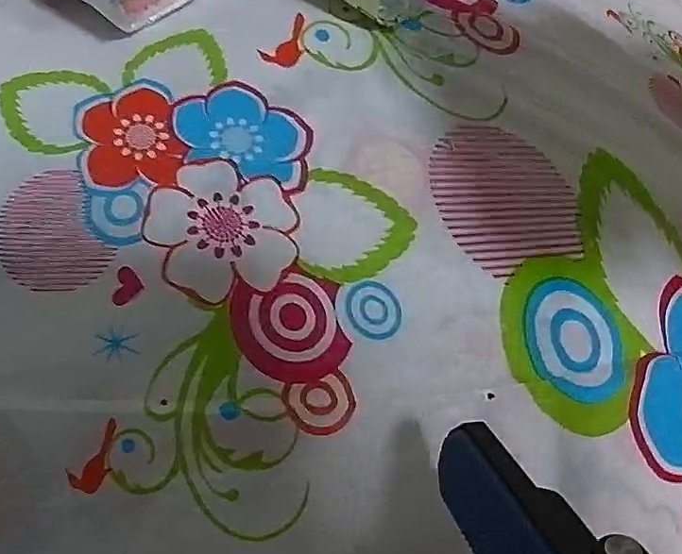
(1) What's the straight distance from the point at [598, 121] over to the point at [650, 16], in centimeters? Return JSON.
Solution: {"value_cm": 14.1}
(2) How far is the point at [650, 16] from where the picture was taken, in centimeters? Return JSON.
Solution: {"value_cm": 28.6}
(3) What distance is the point at [146, 21] from the camera at, in centimeters? Return JSON.
Solution: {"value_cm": 17.9}
(4) What depth would a depth sensor at the camera report for the point at [305, 438], in centimeters? Return JSON.
Solution: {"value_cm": 12.9}
(5) Tell me the distance between the point at [305, 438] and the point at [301, 213]. (Unit: centimeters) Return JSON.
Solution: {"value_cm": 6.1}
(6) With the point at [98, 174] as zero, what's the depth of the point at [598, 121], in centimeters? Return JSON.
Solution: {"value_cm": 6.7}
